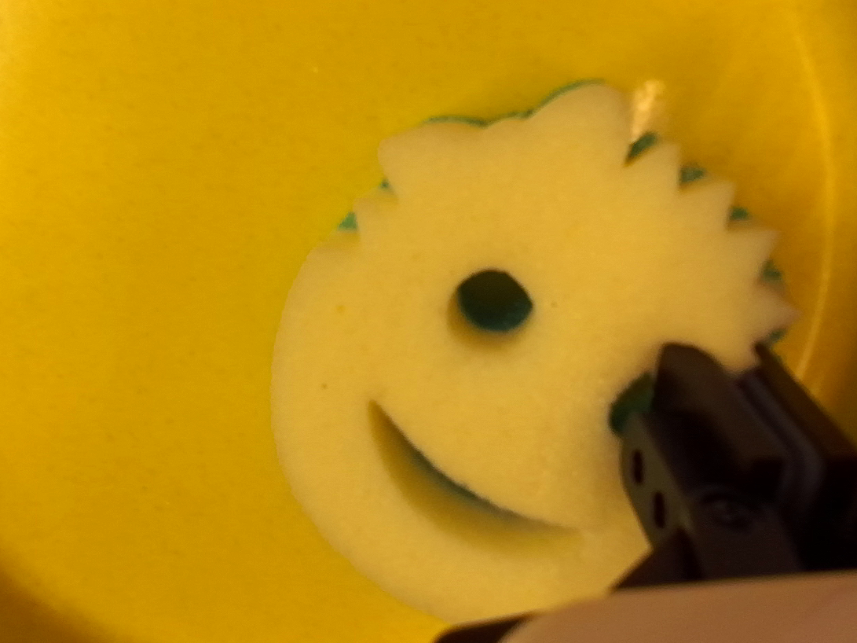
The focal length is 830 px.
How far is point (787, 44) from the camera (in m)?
0.167
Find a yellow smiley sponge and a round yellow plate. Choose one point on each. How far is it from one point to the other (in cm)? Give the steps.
Yellow smiley sponge: pixel (536, 255), depth ≈ 15.0 cm
Round yellow plate: pixel (34, 184), depth ≈ 18.0 cm
Offset in the image plane ≈ 10.5 cm
Depth offset = 18.0 − 15.0 = 3.0 cm
Straight-line distance = √(offset in the image plane² + depth offset²) = √(10.5² + 3.0²) = 10.9 cm
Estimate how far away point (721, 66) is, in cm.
16.9
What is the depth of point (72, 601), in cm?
22.4
